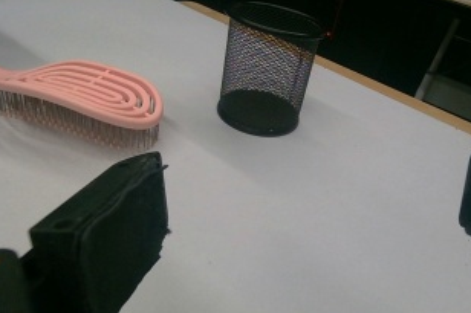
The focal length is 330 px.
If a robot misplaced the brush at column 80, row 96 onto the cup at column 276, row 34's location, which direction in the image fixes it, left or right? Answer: left
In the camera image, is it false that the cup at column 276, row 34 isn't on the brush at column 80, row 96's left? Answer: no
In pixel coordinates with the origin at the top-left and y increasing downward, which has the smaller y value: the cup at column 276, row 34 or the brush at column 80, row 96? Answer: the cup
